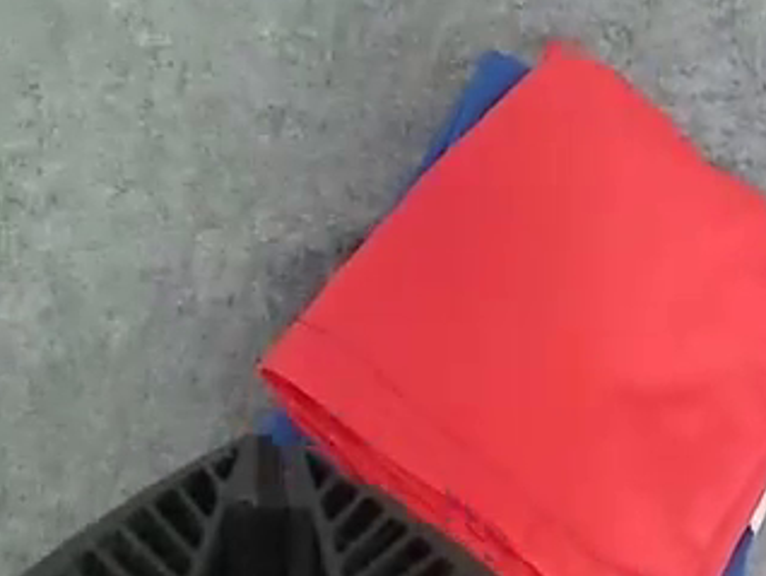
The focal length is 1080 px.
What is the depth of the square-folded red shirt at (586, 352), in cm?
33.4
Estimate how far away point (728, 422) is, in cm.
34.0
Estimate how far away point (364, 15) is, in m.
0.390
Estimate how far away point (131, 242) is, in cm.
34.8
